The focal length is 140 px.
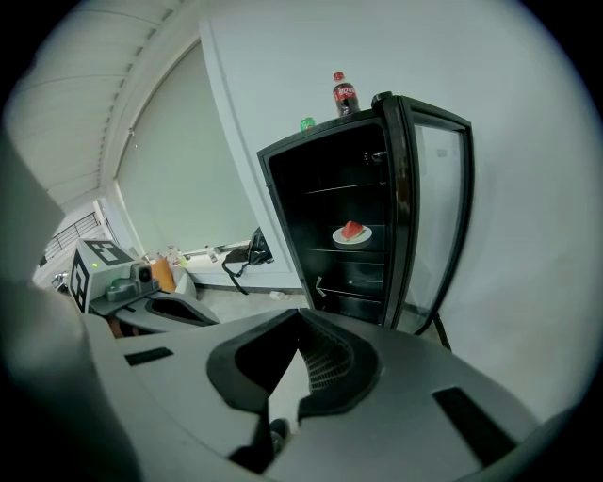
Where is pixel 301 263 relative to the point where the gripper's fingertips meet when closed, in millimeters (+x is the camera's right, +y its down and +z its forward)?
(7, 38, 472)

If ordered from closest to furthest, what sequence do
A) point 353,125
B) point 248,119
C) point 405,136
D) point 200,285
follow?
1. point 405,136
2. point 353,125
3. point 248,119
4. point 200,285

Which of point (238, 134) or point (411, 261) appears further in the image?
point (238, 134)

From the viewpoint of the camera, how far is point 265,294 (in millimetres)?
1381

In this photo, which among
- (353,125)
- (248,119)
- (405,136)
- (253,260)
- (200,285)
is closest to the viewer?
(405,136)

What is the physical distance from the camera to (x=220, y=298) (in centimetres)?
151.9

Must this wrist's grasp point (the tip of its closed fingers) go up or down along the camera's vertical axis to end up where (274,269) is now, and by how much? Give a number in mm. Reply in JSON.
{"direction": "down", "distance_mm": 192}

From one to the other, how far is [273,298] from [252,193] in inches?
38.19

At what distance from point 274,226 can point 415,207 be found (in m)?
0.829

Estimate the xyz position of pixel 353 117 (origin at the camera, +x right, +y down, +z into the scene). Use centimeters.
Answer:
(12.0, -28.1, 25.1)

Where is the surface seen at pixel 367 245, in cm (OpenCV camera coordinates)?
(27.0, 1.7, 54.2)

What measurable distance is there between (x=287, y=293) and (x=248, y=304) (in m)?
0.446

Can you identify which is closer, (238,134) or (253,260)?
(238,134)

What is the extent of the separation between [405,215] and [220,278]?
1.784 metres

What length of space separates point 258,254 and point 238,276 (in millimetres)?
426

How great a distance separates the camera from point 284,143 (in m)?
0.359

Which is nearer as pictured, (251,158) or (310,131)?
(310,131)

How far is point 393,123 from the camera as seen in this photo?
194 mm

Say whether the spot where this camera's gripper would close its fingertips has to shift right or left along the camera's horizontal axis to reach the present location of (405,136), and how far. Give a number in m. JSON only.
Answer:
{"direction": "right", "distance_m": 0.200}

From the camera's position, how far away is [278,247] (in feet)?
3.426

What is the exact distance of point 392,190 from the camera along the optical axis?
0.272 metres

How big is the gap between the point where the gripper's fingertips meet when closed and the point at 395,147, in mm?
325

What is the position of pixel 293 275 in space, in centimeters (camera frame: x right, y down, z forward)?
(-6.1, 28.5, 115.2)

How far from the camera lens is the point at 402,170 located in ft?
0.758

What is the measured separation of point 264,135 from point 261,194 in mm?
353

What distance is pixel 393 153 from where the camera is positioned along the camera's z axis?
230mm

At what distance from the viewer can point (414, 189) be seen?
0.232 metres
